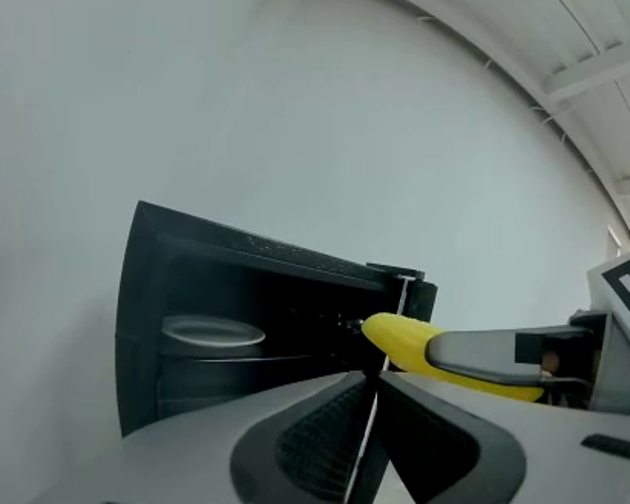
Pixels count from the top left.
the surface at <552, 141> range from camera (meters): 1.18
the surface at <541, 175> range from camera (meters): 1.17
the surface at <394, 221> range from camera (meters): 1.00
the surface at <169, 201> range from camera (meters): 0.81
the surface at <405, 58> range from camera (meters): 1.00
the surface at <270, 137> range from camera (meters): 0.89
